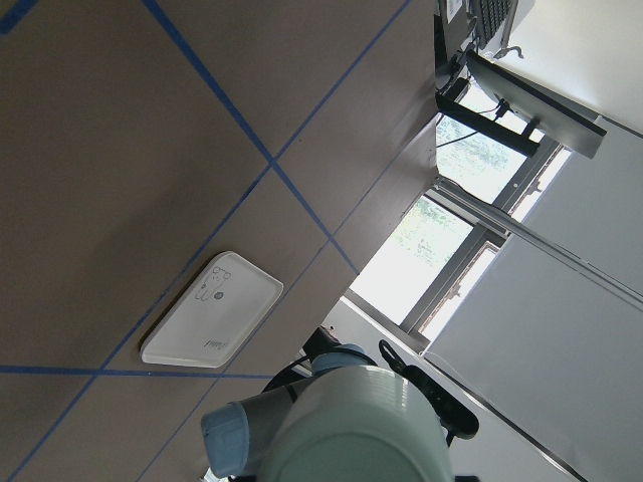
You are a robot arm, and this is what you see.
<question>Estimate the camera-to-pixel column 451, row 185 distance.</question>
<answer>143.0 cm</answer>
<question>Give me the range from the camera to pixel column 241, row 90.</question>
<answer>56.2 cm</answer>
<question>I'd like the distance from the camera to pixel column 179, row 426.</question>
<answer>103.0 cm</answer>
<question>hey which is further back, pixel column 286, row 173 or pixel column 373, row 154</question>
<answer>Pixel column 373, row 154</answer>
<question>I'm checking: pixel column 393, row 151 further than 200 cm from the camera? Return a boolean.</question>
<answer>False</answer>
